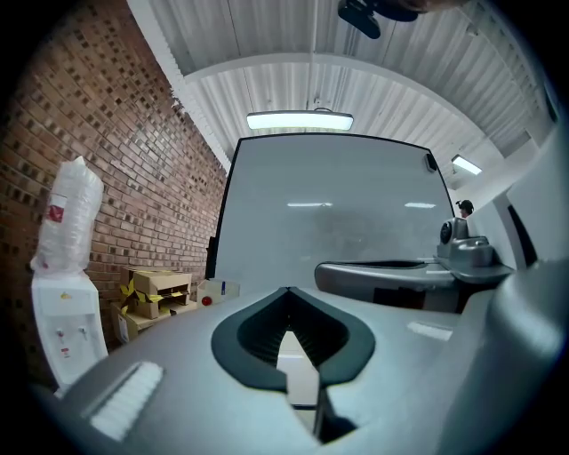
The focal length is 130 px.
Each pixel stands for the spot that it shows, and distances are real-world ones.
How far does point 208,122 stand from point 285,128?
3.910 ft

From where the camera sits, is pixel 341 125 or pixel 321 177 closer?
pixel 321 177

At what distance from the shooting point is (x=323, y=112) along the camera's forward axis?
3.692ft

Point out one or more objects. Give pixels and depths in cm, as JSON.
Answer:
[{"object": "carton", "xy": [218, 290], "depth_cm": 38.0}]

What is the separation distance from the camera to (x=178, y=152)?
3.396ft

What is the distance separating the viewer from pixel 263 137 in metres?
0.65

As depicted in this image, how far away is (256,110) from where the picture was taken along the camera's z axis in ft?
4.86

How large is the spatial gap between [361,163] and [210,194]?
6.003 ft

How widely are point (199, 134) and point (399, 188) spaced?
1990 mm

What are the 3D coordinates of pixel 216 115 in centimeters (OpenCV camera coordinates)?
(-98.7, -158.2, 148.6)

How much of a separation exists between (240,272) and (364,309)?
49.5 centimetres

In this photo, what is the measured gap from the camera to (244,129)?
1.78 metres

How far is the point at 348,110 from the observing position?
1373 millimetres

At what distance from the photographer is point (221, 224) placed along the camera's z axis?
0.55 metres

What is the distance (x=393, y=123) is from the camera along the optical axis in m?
1.38

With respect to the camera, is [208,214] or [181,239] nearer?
[181,239]

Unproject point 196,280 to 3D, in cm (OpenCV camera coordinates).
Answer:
(-109.0, 67.9, 141.8)

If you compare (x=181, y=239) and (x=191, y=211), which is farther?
(x=191, y=211)
